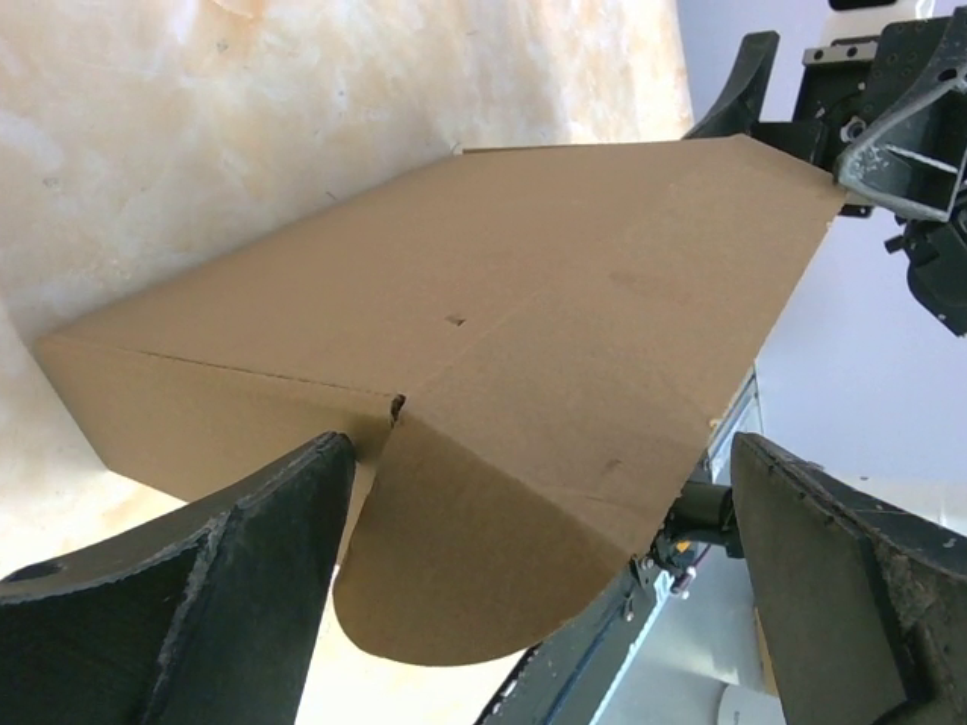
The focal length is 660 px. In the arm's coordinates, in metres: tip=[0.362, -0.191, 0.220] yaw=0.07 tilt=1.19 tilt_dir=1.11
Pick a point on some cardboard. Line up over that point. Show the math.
Cardboard: at (508, 319)
Spot straight below the gripper: (539, 449)
Offset right in the image ≈ 0.006 m (measured in the arm's xy plane; from this camera angle, the point appears left of the landing spot)
Offset up in the image ≈ 0.031 m
Image right, in the arm's axes = (cos(yaw), sin(yaw)) = (cos(0.07), sin(0.07)) = (0.998, 0.070)
Image up, in the arm's axes = (-sin(yaw), cos(yaw)) = (-0.070, 0.998)
Move = offset right · image right + offset up · image up = 0.006 · (0.998, 0.070) + 0.031 · (-0.070, 0.998) = (0.004, 0.031) m
Goal = tip + move = (0.362, -0.191) + (0.004, 0.031) = (0.366, -0.160) m
Length of the move = √(0.004² + 0.031²) = 0.031 m
Lined up to begin with (within 0.02 m)? 0.031 ≥ 0.02, so no
